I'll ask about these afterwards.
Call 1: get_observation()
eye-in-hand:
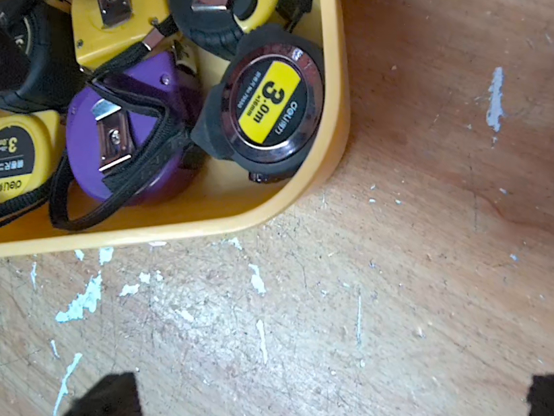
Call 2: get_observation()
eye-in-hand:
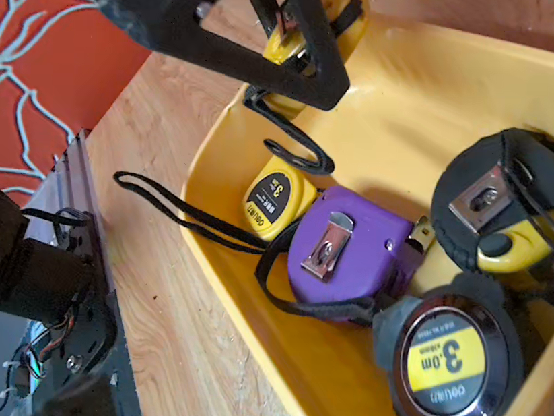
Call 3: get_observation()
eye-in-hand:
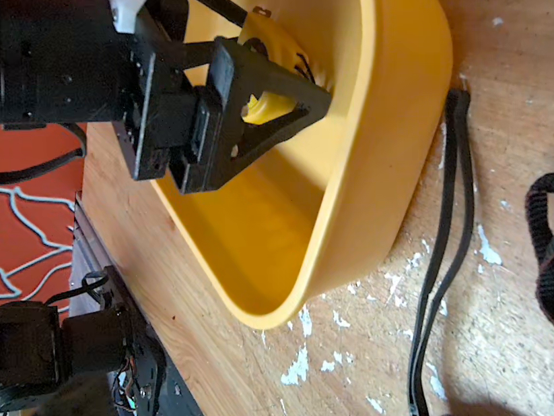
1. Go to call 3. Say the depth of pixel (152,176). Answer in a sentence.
The depth is 222 millimeters.
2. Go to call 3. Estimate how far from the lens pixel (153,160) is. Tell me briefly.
About 213 millimeters from the camera.
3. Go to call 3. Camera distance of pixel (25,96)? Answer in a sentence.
It's roughly 200 millimeters from the lens.
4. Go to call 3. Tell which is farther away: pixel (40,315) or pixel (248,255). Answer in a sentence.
The more distant is pixel (40,315).
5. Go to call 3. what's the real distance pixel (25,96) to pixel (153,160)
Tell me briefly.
approx 55 millimeters
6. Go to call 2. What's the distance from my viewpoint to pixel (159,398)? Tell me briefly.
Looks like 349 millimeters.
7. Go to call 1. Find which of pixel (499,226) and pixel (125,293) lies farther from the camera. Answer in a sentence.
That would be pixel (125,293).
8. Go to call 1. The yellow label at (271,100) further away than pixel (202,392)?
No.
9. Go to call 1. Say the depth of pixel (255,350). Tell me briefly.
Roughly 242 millimeters from the viewpoint.
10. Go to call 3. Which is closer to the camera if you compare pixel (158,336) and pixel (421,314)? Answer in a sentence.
Pixel (421,314) sits closer.
